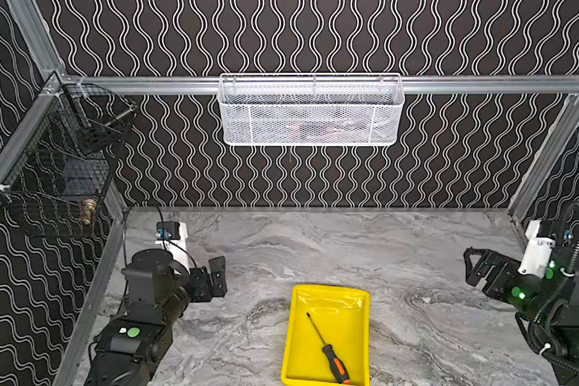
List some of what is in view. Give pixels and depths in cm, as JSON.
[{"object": "orange black handled screwdriver", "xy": [338, 367], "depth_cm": 89.5}, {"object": "white wire mesh basket", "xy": [328, 110], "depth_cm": 61.6}, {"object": "black wire basket", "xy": [57, 184], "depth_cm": 95.4}, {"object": "yellow plastic bin", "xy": [342, 316], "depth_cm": 100.7}]
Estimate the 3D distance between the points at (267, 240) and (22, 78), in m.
0.651
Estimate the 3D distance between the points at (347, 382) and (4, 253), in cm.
72.3
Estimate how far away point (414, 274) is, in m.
1.091
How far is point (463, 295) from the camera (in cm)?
104.7
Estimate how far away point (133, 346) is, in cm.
54.0
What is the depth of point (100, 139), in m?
0.933
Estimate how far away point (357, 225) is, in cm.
120.1
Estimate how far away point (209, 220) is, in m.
1.204
